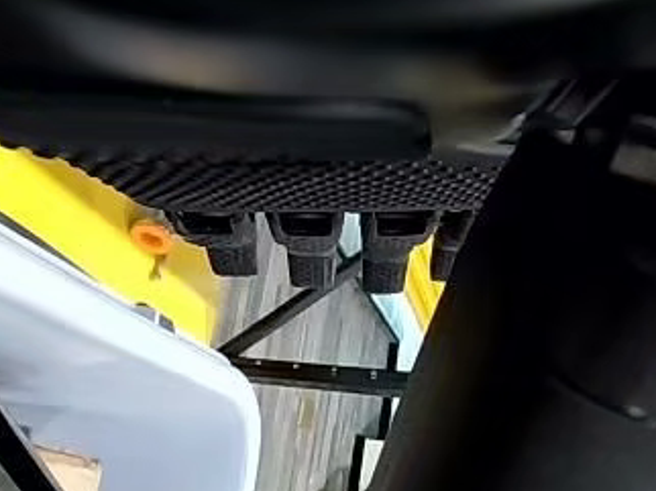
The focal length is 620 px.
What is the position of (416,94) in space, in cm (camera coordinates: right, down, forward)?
(0.8, -1.3, 5.7)

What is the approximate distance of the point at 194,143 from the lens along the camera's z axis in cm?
6.7

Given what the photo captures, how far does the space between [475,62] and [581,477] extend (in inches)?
1.64

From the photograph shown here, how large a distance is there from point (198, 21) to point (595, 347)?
0.04m

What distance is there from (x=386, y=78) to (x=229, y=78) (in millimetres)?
14

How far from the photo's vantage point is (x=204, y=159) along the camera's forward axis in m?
0.08

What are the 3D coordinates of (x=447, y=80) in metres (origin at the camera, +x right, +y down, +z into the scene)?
(0.010, -0.014, 0.055)

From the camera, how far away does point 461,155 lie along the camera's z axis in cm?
6.9

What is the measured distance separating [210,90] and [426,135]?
0.068 ft

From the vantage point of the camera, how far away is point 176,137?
66mm

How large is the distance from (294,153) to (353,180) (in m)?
0.02

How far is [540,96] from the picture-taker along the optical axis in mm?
56

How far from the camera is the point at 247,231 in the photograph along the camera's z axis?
0.12 m

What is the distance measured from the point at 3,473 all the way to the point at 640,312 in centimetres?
31.1

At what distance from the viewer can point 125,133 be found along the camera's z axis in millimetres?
66

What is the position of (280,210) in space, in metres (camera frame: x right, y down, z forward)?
(-0.007, -0.005, 0.096)

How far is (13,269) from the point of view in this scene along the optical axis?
0.25 metres

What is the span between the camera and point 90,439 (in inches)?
15.55
